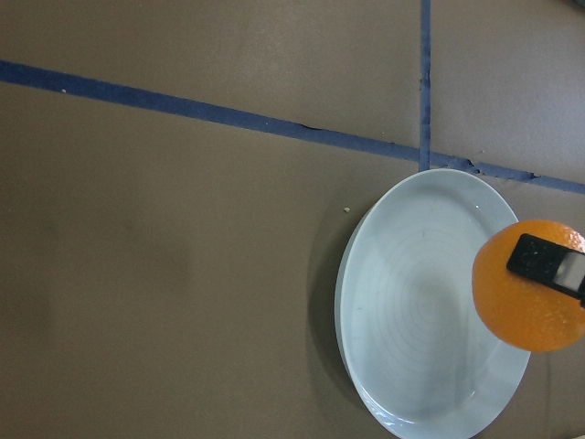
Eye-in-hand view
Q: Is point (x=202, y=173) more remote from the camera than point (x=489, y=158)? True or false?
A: false
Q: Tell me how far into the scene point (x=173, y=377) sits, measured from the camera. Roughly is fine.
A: 23 centimeters
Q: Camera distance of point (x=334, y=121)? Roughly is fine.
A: 28 centimeters
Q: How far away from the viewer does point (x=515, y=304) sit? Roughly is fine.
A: 25 centimeters
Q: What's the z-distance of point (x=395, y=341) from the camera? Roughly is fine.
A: 29 centimeters
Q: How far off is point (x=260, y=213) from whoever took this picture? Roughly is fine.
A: 25 centimeters
